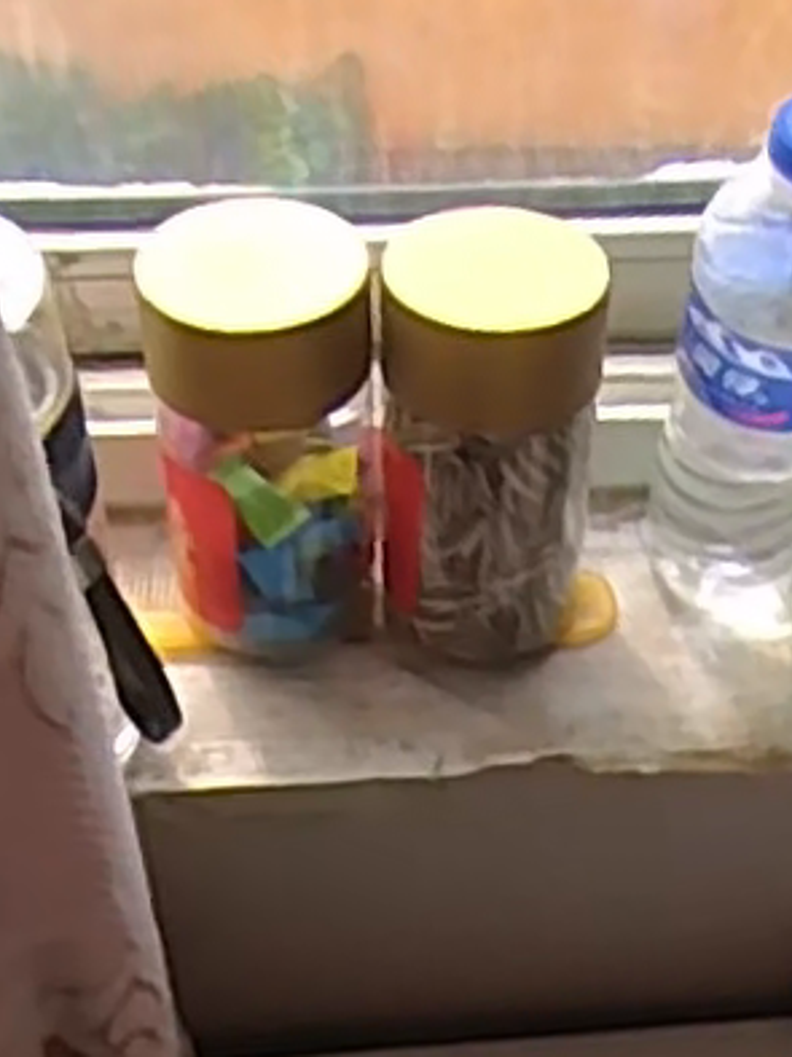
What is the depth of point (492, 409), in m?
0.551
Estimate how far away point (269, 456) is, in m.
0.544
